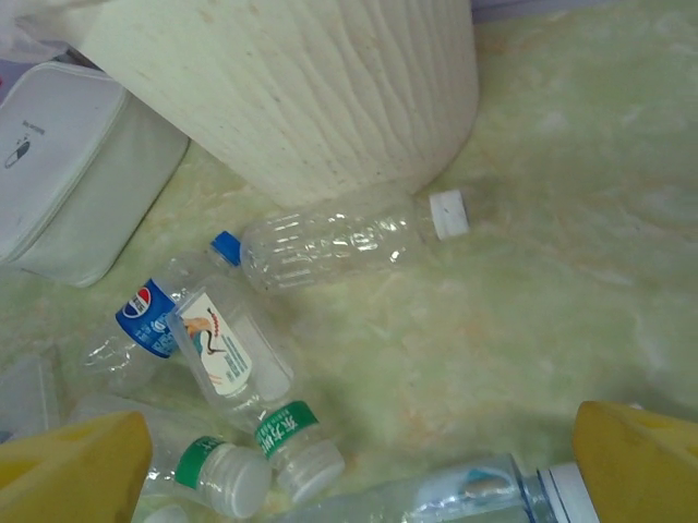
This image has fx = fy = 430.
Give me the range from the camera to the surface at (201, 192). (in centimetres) Around 45.2 centimetres.
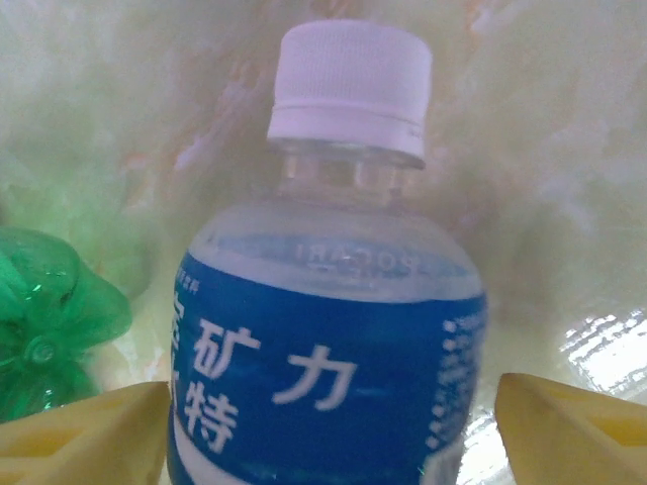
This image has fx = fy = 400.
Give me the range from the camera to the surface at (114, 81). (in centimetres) Around 12.9 centimetres.
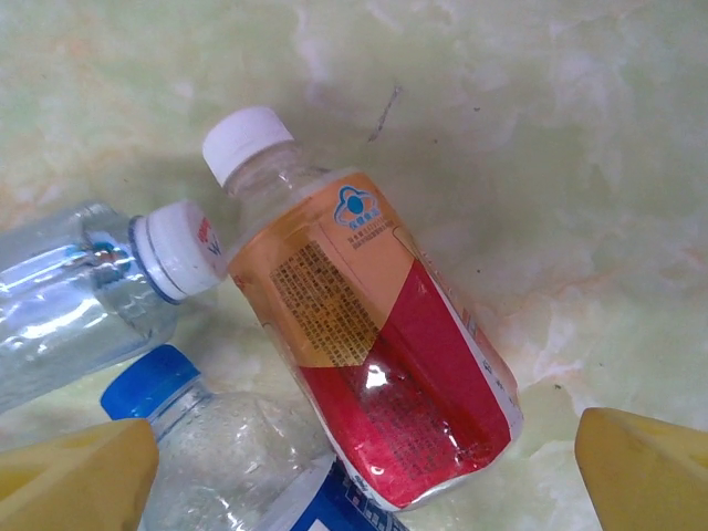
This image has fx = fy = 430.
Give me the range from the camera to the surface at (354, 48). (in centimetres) Around 18.2 centimetres.
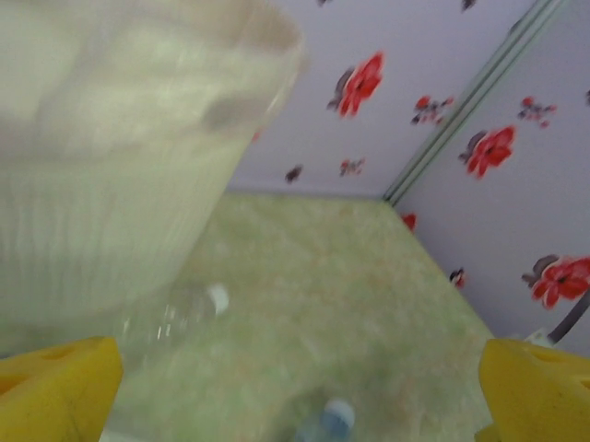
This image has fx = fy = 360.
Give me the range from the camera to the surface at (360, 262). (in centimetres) Around 63.0 centimetres.
